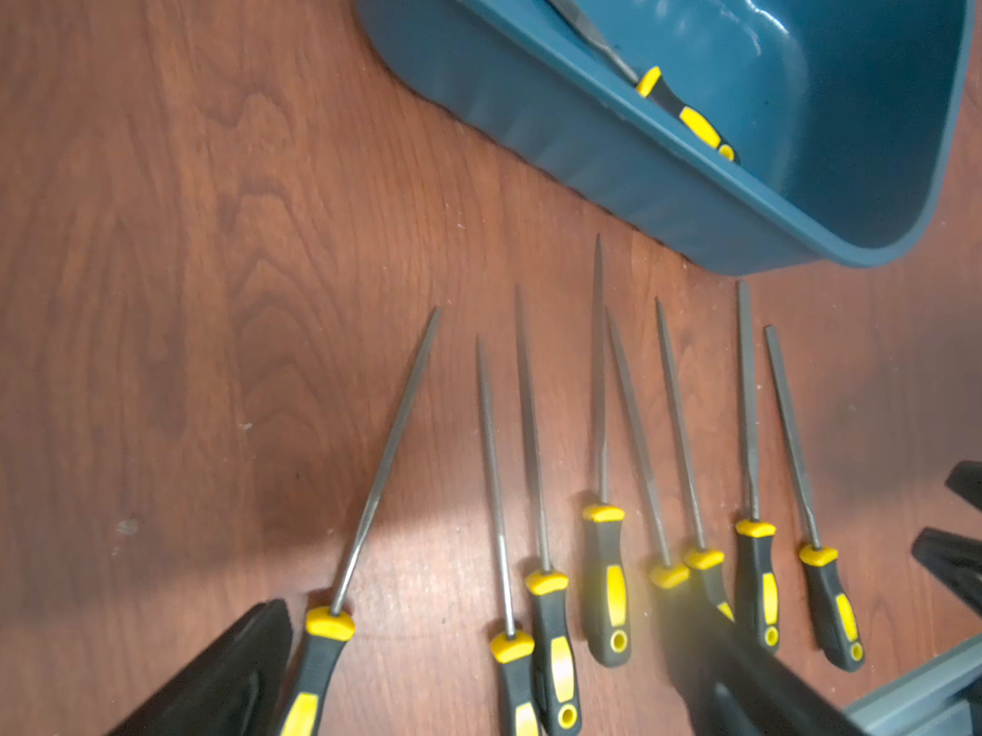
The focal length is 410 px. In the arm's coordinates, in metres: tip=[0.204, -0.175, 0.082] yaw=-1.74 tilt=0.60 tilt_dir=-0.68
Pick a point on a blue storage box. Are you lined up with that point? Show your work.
Blue storage box: at (825, 83)
Going straight down, the gripper lands at: (427, 517)
Gap right in the picture ≈ 0.205 m
Gap up in the picture ≈ 0.199 m
Picture right, in the arm's axes = (cos(yaw), sin(yaw)) = (cos(-1.74), sin(-1.74)) = (-0.168, -0.986)
Picture up, in the arm's axes = (-sin(yaw), cos(yaw)) = (0.986, -0.168)
Move = gap right × picture right + gap up × picture up = 0.205 × (-0.168, -0.986) + 0.199 × (0.986, -0.168) = (0.162, -0.236) m
Goal = tip + move = (0.204, -0.175) + (0.162, -0.236) = (0.366, -0.411) m
Length of the move = √(0.162² + (-0.236)²) = 0.286 m
Lined up (within 0.02 m)? 0.286 ≥ 0.02, so no
